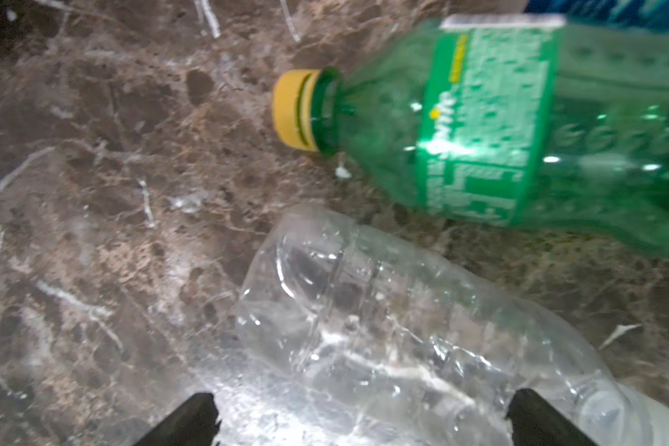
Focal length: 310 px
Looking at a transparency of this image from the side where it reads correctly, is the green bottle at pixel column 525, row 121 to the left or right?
right
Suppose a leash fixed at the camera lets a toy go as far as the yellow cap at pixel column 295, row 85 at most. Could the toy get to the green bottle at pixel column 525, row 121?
yes
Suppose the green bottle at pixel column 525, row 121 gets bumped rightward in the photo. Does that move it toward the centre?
no
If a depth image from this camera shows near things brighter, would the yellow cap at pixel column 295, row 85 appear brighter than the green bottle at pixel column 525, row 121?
no
